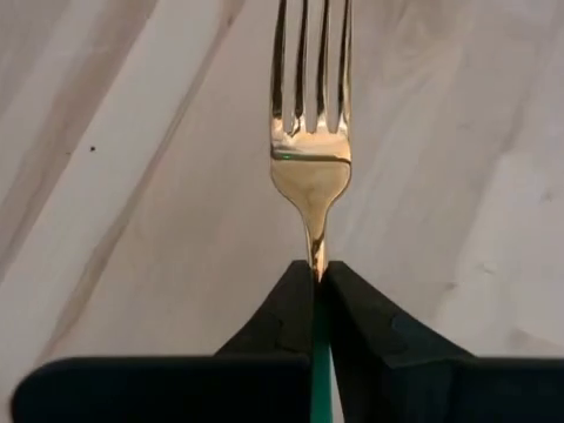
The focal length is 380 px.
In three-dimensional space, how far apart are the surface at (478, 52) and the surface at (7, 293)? About 31.9 cm
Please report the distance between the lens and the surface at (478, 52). About 24.8 cm
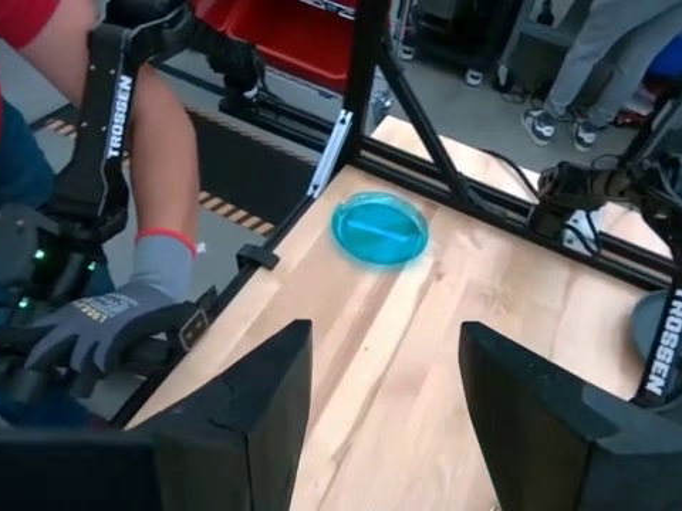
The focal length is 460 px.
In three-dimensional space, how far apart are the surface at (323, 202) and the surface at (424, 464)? About 43.7 cm
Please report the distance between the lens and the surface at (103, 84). About 43.8 cm
